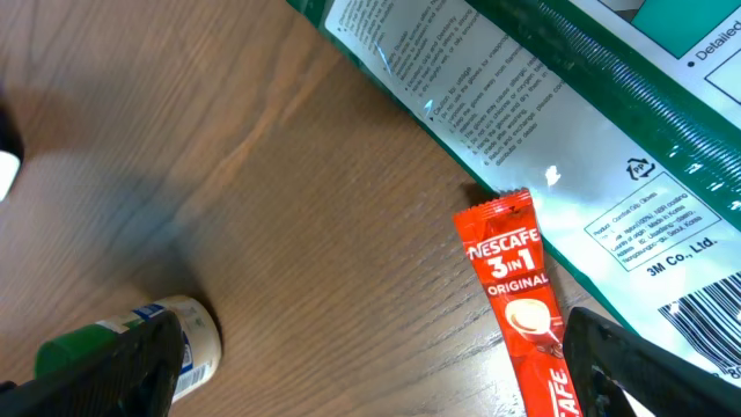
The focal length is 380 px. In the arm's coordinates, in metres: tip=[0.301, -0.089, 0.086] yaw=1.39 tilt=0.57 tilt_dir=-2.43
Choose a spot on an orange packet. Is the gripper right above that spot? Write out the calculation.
Orange packet: at (498, 225)
Going straight down, the gripper lands at: (459, 263)
Error right in the picture ≈ 0.019 m
Error up in the picture ≈ 0.022 m
Picture right, in the arm's axes = (cos(yaw), sin(yaw)) = (cos(1.39), sin(1.39)) = (0.180, 0.984)
Picture up, in the arm's axes = (-sin(yaw), cos(yaw)) = (-0.984, 0.180)
Move = error right × picture right + error up × picture up = 0.019 × (0.180, 0.984) + 0.022 × (-0.984, 0.180) = (-0.018, 0.023) m
Target = tip + move = (0.301, -0.089) + (-0.018, 0.023) = (0.283, -0.066) m
Length of the move = √((-0.018)² + 0.023²) = 0.029 m
Lined up (within 0.02 m)? 0.029 ≥ 0.02, so no
